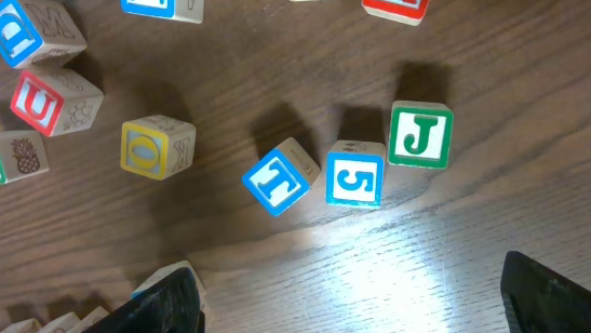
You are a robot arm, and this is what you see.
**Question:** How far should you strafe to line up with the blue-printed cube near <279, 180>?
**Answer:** To line the gripper up with the blue-printed cube near <279, 180>, it needs to move 34 mm to the left.

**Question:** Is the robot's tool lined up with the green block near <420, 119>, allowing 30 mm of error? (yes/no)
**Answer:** No.

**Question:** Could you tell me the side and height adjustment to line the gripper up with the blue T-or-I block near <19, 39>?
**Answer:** To line the gripper up with the blue T-or-I block near <19, 39>, it should move 183 mm to the left and 52 mm up.

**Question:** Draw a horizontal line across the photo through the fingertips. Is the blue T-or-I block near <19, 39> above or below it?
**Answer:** The blue T-or-I block near <19, 39> appears above the fingertips in the photo.

